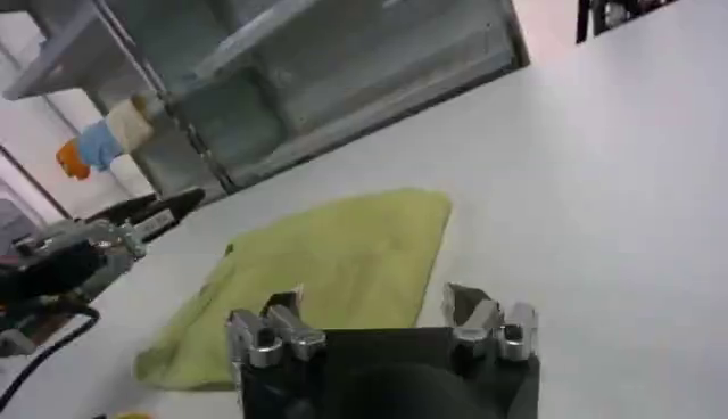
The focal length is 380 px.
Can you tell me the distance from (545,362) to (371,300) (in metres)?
0.128

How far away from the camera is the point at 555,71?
46.1 cm

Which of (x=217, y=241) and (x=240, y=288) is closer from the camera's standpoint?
(x=240, y=288)

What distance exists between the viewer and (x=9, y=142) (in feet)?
8.012

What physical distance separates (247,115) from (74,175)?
2.771 ft

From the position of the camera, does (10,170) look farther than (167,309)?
Yes

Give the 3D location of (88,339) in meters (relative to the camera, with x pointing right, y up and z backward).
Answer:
(-0.396, -0.173, -0.526)

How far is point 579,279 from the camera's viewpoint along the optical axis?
0.195 m

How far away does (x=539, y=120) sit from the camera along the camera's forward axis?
37.4cm

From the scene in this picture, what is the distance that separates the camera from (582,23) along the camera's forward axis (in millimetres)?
1074

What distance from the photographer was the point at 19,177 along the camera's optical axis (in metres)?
2.593

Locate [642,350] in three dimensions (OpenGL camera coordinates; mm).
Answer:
(111, -54, -151)

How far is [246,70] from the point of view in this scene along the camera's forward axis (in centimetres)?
145.8

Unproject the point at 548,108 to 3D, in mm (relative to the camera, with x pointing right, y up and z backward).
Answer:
(184, 110, -383)

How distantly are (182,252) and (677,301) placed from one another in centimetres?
67.5

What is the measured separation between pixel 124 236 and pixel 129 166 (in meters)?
2.424

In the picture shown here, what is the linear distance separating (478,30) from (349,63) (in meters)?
0.464

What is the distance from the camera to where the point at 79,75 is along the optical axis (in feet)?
5.479

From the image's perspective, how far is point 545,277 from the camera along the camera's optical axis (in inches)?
8.22

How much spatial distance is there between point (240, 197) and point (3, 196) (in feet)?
9.098

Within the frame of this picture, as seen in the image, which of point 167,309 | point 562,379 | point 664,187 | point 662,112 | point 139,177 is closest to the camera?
point 562,379

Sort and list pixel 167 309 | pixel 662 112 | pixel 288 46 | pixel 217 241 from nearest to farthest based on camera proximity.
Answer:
pixel 662 112 < pixel 167 309 < pixel 217 241 < pixel 288 46

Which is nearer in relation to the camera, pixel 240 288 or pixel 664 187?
pixel 664 187
